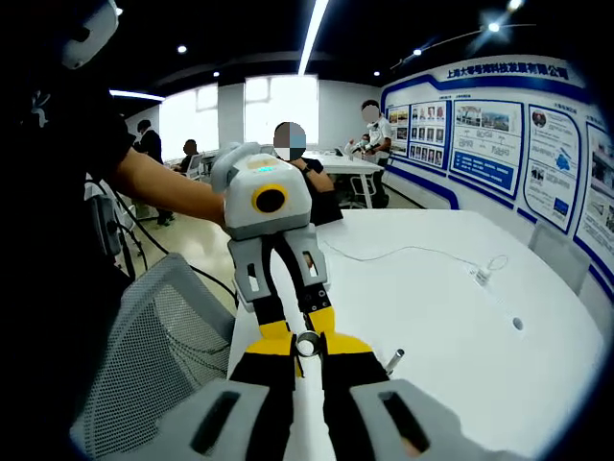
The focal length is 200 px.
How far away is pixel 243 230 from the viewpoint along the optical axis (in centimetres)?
16.8

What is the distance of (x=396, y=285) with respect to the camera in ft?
1.343

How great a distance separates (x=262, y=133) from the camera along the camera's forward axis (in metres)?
4.028

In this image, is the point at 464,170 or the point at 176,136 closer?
the point at 464,170

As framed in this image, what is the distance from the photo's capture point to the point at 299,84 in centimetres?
356.6

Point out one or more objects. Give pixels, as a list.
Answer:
- spring (307, 342)

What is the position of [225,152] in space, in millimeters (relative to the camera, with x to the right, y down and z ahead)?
(-74, -75, 156)

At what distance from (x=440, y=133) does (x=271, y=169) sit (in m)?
3.257

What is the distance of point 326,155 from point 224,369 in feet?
10.790

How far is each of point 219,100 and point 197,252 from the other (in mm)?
3731

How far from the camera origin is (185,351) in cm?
22.8

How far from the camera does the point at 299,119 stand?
3.967 m

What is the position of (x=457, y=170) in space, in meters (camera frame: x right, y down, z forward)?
(1.985, -0.907, 2.110)

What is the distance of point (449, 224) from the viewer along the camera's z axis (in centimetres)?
71.8

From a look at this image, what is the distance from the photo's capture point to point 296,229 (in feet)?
0.629

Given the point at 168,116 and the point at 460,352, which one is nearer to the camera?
the point at 460,352

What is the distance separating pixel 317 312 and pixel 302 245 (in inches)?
2.44

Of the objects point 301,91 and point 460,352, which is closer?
point 460,352
